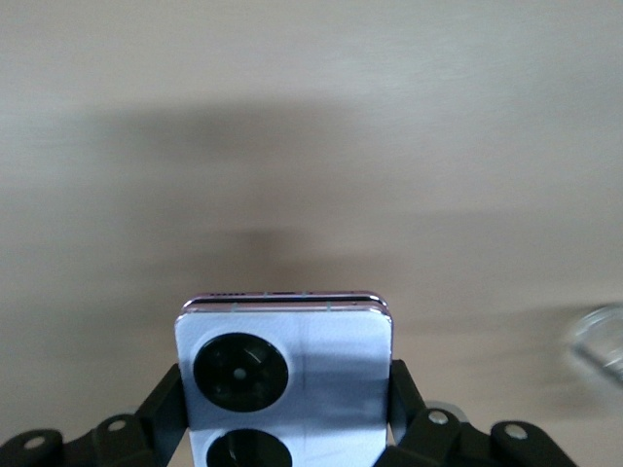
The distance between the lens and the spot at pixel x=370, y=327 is one hundred twenty-four millimetres.
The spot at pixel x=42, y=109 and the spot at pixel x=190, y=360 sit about one hundred ninety-nine millimetres from each other.
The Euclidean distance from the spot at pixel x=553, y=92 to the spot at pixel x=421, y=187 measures ninety-two millimetres.
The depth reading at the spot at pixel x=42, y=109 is two hundred twenty-eight millimetres.
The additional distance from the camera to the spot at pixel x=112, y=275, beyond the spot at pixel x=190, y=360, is one hundred thirty-four millimetres.
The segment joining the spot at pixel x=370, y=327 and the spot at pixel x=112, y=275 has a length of two hundred eleven millimetres.
